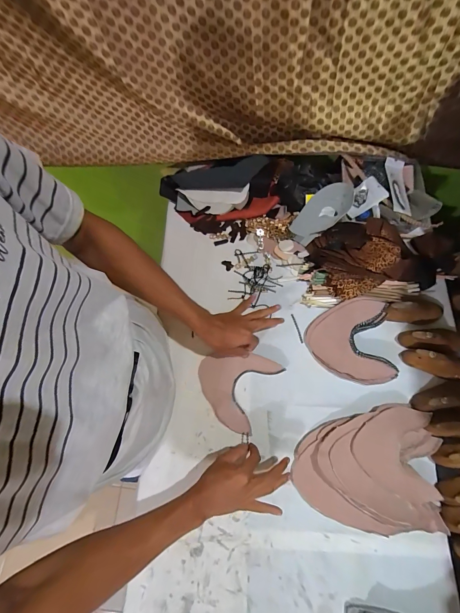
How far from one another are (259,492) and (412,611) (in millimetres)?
325

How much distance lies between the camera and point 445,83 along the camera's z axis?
1.986 ft

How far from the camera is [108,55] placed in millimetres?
611

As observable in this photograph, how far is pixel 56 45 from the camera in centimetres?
63.0

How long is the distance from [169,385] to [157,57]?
2.261ft

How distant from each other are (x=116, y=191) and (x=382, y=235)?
85.9 cm

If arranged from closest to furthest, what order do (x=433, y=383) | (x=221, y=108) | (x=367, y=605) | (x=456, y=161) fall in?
(x=367, y=605), (x=433, y=383), (x=221, y=108), (x=456, y=161)

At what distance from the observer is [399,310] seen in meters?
0.628

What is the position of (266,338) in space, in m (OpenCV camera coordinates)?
(0.082, 0.072, 0.650)

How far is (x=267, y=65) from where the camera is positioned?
616 mm

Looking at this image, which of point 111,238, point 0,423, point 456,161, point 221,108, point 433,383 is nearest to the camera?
point 0,423

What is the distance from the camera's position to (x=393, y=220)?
2.183 ft

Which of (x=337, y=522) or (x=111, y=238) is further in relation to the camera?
(x=337, y=522)

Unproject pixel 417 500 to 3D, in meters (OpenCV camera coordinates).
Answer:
(0.341, 0.353, 0.518)

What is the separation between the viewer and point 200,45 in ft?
1.961

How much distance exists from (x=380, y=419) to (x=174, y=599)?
0.492 metres

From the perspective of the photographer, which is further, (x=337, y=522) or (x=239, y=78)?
(x=239, y=78)

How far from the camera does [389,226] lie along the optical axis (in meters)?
0.663

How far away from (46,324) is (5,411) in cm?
7.9

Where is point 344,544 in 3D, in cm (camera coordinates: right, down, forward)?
(21.0, 43.5, 52.2)

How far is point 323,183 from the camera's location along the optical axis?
2.334 feet

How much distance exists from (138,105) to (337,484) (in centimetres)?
97.2
